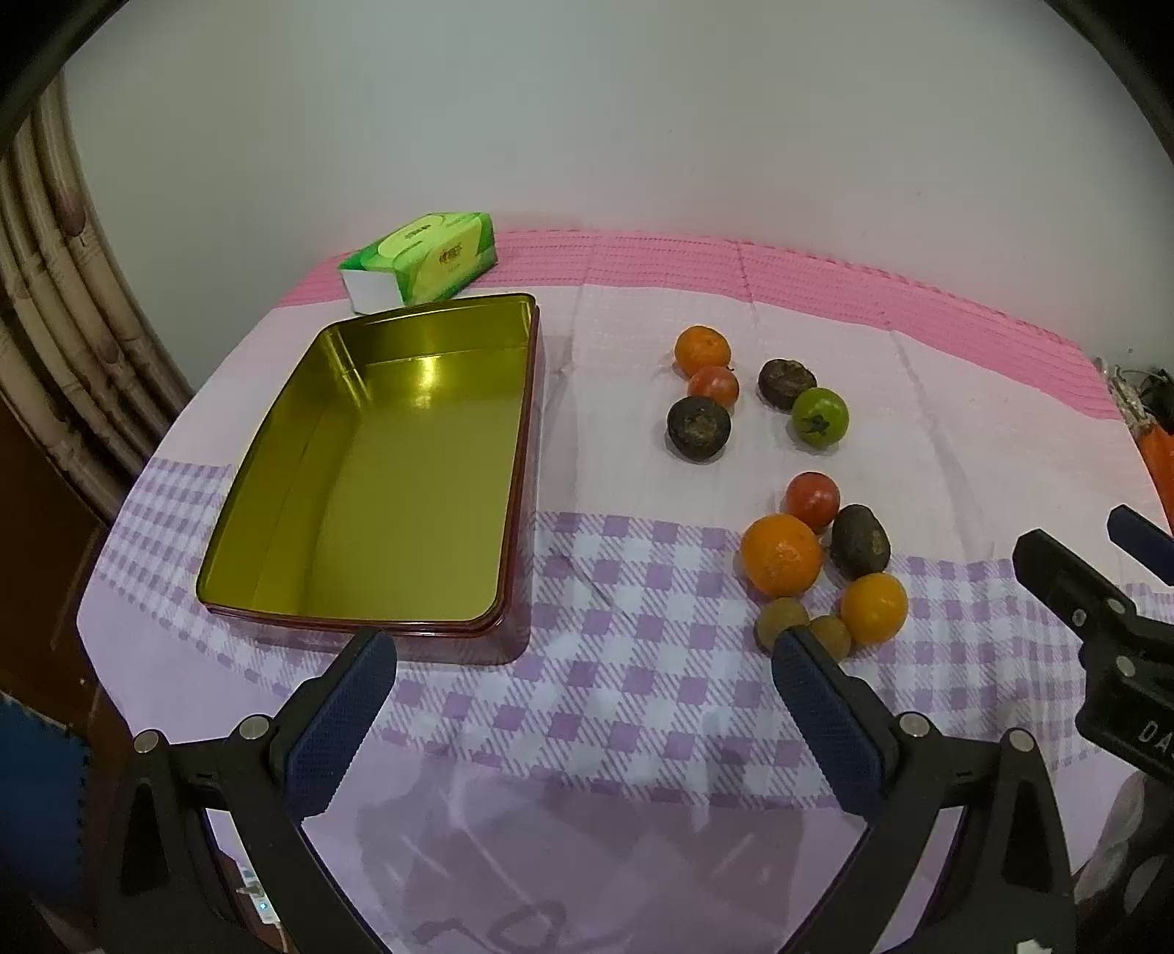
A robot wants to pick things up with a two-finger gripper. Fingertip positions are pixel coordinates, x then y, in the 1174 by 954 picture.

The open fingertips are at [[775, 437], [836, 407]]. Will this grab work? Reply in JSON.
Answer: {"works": true}

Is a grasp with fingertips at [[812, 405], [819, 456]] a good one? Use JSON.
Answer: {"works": true}

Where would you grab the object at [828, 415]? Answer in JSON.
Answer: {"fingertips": [[770, 398], [864, 462]]}

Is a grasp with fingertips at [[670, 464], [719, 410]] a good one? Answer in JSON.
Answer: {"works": true}

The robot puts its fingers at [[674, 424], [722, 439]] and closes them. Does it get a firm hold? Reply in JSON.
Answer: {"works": false, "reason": "too_narrow"}

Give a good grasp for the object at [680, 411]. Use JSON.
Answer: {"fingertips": [[631, 444], [759, 430]]}

